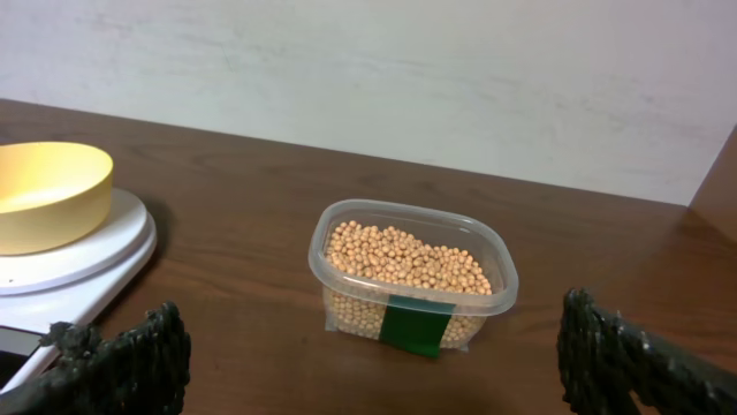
Question: To spot the bowl located at (54, 173) near the beginning of an edge-to-edge sweep of the photo, should the sweep begin at the right or left edge?
Answer: Left

Question: If the bowl located at (54, 173) were knocked straight sideways toward the closer of the photo's left and right edges, which edge would it head for, left or right?
Answer: Left

